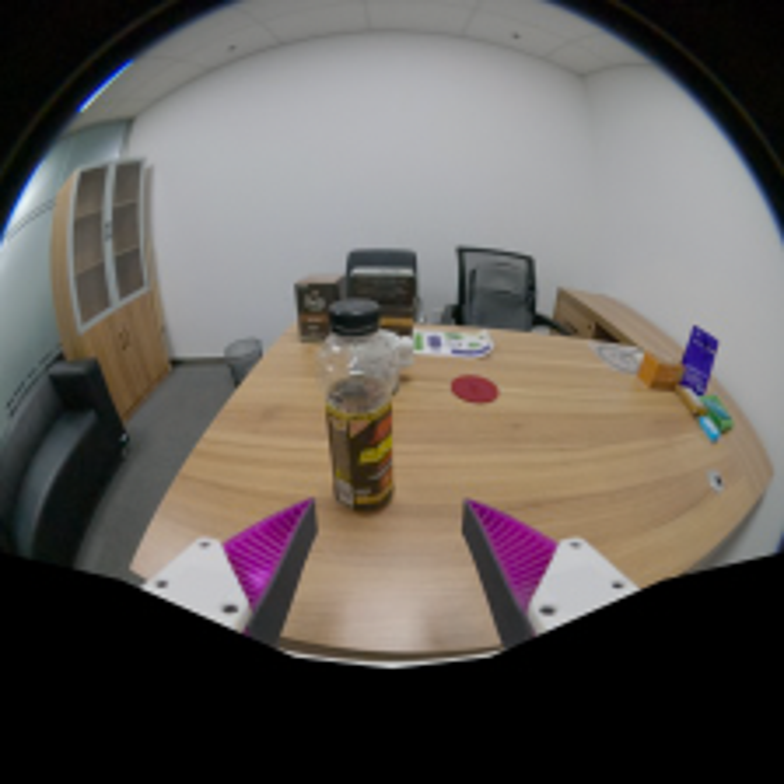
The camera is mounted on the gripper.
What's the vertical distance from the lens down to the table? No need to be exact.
0.30 meters.
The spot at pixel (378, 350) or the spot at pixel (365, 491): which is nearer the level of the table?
The spot at pixel (365, 491).
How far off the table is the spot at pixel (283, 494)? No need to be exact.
0.00 meters.
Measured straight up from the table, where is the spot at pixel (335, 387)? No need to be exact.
0.16 meters.
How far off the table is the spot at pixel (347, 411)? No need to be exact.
0.14 meters.
